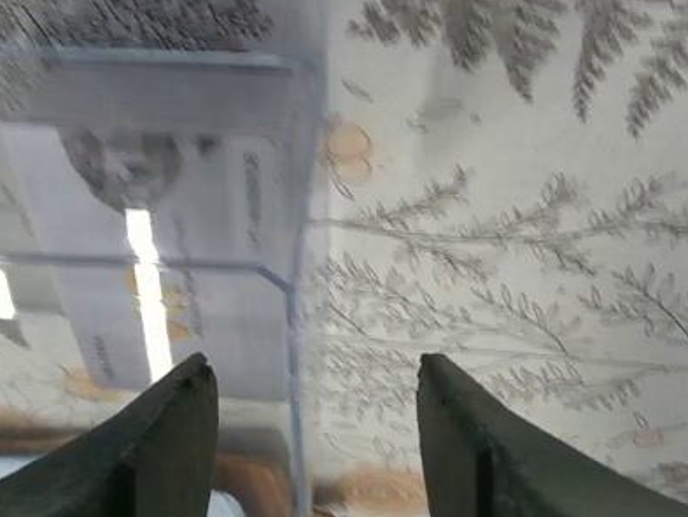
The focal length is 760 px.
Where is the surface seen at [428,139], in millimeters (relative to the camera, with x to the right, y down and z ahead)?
(19, -26, 170)

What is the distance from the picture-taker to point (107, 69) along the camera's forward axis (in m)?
0.161

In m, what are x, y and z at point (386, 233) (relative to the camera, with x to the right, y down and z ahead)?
(0.010, -0.006, 0.192)

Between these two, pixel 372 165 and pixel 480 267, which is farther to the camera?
pixel 480 267

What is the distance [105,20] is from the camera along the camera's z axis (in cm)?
15.5

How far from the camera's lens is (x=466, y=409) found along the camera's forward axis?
0.113 meters

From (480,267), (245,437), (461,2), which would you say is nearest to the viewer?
(461,2)

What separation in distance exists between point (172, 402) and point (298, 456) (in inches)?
6.52

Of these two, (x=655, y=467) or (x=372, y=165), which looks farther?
(x=655, y=467)

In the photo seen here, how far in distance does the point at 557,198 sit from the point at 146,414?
0.367 feet

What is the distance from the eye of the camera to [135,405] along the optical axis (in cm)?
11.7

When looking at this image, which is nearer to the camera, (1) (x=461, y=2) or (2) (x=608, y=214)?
(1) (x=461, y=2)

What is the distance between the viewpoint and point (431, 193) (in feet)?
0.595

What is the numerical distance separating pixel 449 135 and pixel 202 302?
0.217 feet

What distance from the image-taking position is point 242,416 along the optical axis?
0.247 metres

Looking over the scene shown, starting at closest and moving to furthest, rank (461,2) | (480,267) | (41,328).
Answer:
1. (461,2)
2. (480,267)
3. (41,328)

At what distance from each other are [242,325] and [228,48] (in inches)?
2.41

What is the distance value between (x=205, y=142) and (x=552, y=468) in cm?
8.7

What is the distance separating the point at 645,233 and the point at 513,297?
0.037 meters

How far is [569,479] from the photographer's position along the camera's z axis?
0.086m

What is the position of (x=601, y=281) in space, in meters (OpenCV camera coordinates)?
(0.066, 0.006, 0.197)

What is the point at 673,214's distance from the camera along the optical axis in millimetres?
180

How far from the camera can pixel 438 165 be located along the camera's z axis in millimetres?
175
